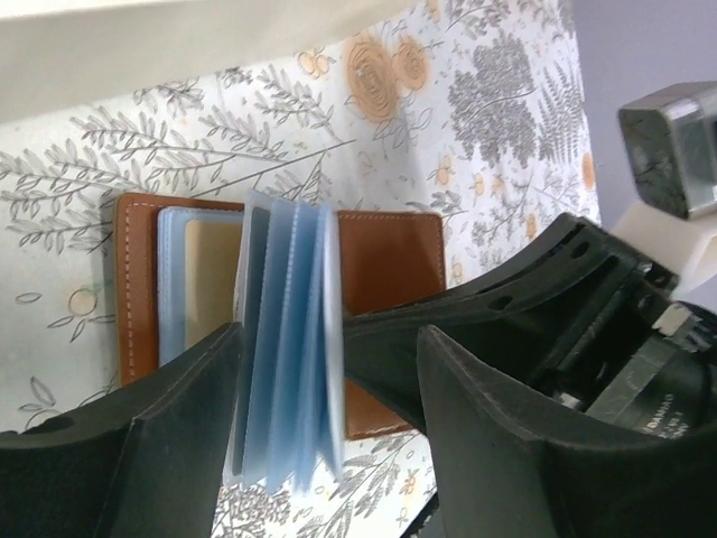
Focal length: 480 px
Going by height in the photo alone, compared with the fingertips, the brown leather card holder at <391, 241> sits higher.
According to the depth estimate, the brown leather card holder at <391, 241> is 22.9 centimetres from the camera.
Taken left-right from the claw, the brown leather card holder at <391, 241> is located 2.7 centimetres right.
